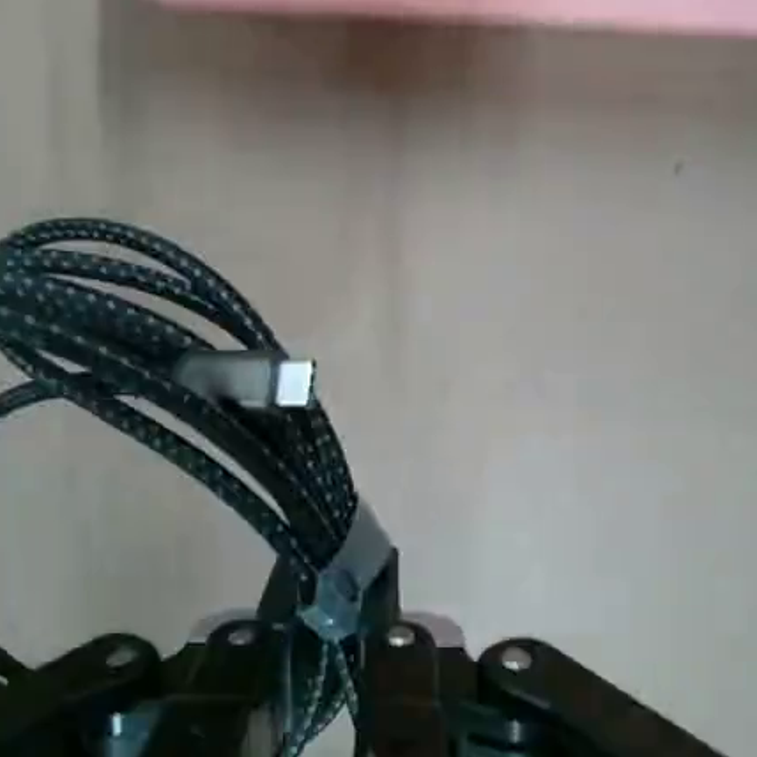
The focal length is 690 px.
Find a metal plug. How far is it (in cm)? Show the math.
Position in the image: (269, 379)
Opposite edges: (175, 381), (312, 381)
Span in pixels = 312 - 175 = 137 px
Real span ≈ 2.7 cm
Distance = focal length · real span / span in pixels = 690 · 2.7 / 137 = 13.6 cm
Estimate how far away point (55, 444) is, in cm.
39.0
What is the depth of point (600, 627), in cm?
36.6
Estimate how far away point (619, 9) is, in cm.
27.6
